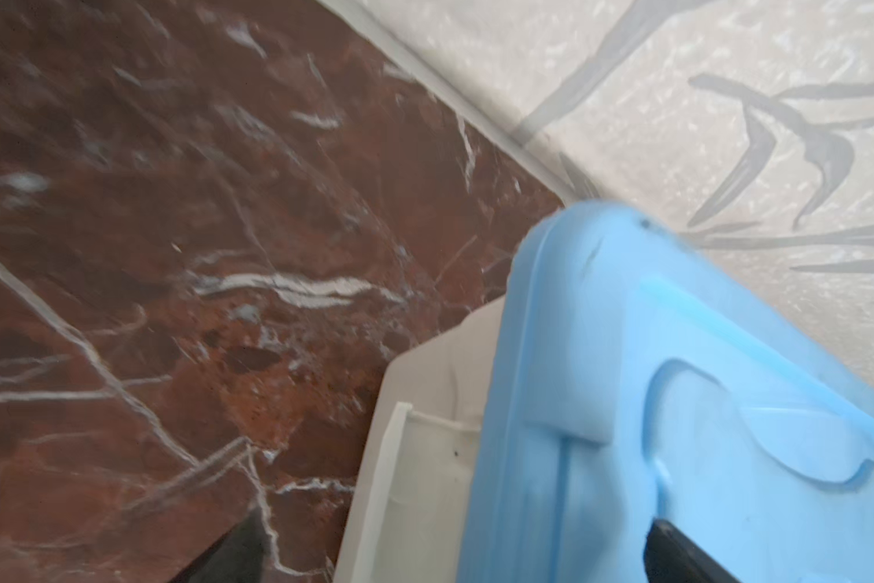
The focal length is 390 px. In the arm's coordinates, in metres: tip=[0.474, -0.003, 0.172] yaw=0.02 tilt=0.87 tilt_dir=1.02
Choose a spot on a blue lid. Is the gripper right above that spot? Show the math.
Blue lid: at (668, 405)
Going straight down, the gripper lands at: (449, 546)
Gap right in the picture ≈ 0.069 m
Gap up in the picture ≈ 0.031 m
Picture right, in the arm's axes = (cos(yaw), sin(yaw)) = (cos(0.02), sin(0.02)) = (1.000, 0.020)
Picture up, in the arm's axes = (-sin(yaw), cos(yaw)) = (-0.020, 1.000)
Move = gap right * picture right + gap up * picture up = 0.069 * (1.000, 0.020) + 0.031 * (-0.020, 1.000) = (0.068, 0.032) m
Target = tip + move = (0.474, -0.003) + (0.068, 0.032) = (0.542, 0.029) m
Length of the move = sqrt(0.068^2 + 0.032^2) = 0.075 m
Lined up (within 0.02 m)? 0.075 >= 0.02, so no
